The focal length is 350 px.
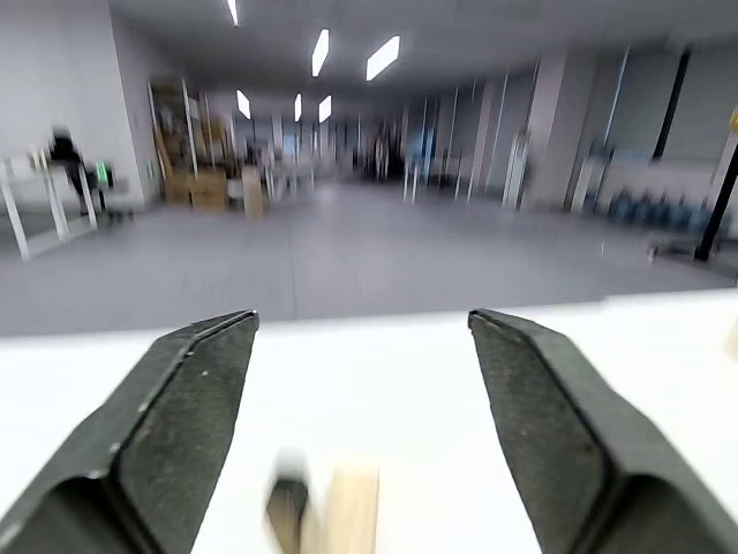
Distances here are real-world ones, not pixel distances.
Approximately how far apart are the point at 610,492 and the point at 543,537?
2.2 centimetres

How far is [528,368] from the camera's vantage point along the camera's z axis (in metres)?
0.068

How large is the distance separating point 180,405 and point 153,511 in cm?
1.7

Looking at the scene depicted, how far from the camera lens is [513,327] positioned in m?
0.075

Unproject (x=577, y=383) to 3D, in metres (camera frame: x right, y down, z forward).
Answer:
(0.036, 0.015, 0.060)

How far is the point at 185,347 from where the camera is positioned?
6.8 cm

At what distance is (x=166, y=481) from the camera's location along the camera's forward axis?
60 millimetres

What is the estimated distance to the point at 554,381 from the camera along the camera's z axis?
6.1 centimetres

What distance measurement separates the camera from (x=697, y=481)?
4.6cm

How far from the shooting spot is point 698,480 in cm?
4.6

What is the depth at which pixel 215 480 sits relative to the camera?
7.6 cm

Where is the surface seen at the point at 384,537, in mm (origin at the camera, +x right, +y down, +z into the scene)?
(12, 154, 226)

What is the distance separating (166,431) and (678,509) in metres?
0.077

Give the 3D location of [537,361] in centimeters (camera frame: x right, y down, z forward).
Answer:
(3.2, 1.2, 6.5)

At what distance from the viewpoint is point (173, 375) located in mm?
62
